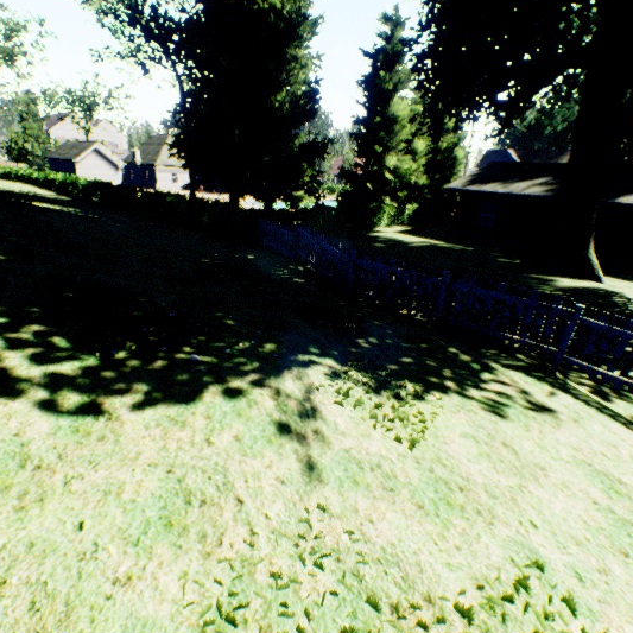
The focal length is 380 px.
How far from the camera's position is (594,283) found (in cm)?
1771

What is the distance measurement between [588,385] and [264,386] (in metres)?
6.56

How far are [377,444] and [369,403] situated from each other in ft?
2.59

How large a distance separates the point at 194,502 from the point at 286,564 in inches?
33.1

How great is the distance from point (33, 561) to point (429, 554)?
2.77 metres

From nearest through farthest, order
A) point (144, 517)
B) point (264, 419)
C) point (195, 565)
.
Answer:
1. point (195, 565)
2. point (144, 517)
3. point (264, 419)

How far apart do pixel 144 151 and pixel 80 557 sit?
215ft

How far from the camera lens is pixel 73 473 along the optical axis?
3.18 metres

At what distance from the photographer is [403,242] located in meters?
24.9

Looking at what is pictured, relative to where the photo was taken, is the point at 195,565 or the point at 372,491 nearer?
the point at 195,565

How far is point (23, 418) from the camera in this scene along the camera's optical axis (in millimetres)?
3588

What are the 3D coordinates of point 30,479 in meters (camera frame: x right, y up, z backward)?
(-2.24, -1.26, -3.07)

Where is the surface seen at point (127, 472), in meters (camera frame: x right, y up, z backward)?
(-1.57, -1.29, -3.27)

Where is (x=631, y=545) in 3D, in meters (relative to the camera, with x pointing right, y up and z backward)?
(2.99, -2.16, -3.70)

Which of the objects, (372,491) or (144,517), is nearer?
(144,517)

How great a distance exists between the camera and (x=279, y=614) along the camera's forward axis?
8.21 ft

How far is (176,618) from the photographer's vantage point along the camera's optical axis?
238 centimetres

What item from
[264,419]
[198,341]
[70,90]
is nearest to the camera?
[264,419]

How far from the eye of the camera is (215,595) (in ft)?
8.31

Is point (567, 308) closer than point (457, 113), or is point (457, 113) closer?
point (567, 308)

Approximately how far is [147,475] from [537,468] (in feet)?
13.7

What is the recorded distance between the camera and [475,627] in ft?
8.77

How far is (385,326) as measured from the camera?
8.00 m
